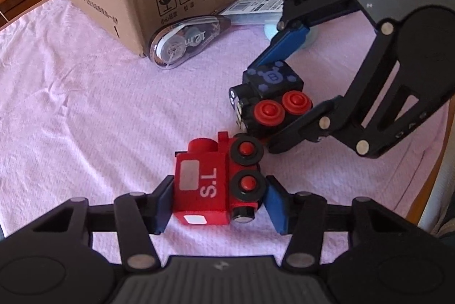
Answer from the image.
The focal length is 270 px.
Prompt: Suppose the pink cloth located at [77, 116] gets flicked horizontally so it crosses the whole picture before leaving. Does it go right or left?
(A) right (B) left
Response: A

Prompt: Stitching this image onto the right end of a panorama, would the pink cloth located at [77, 116] sit nearer the stitch line than the far edge?
(A) no (B) yes
Response: B

